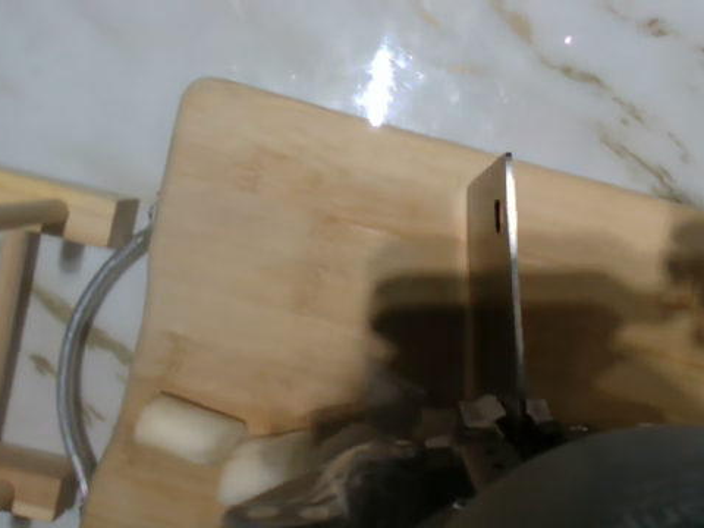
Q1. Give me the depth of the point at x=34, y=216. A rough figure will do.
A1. Roughly 24 centimeters.

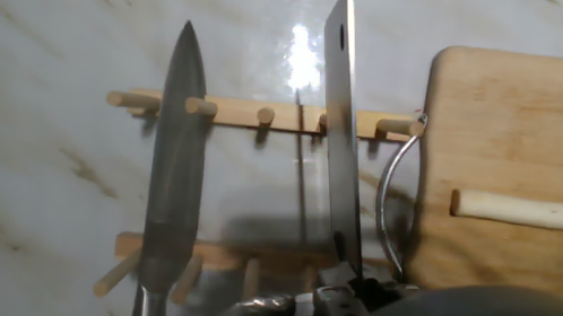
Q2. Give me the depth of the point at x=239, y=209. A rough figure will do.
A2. Roughly 40 centimeters.

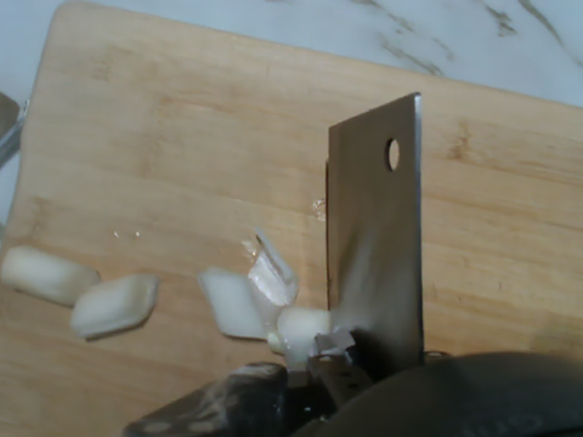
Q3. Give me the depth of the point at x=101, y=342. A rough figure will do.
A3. Roughly 25 centimeters.

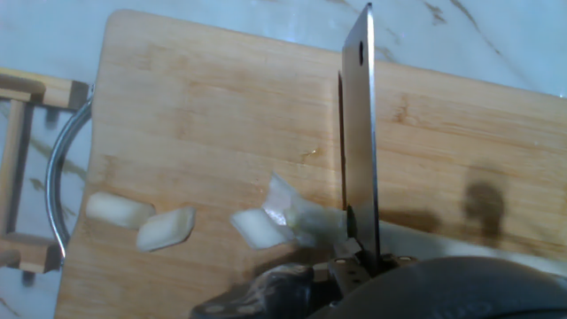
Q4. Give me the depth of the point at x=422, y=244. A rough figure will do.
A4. Roughly 27 centimeters.

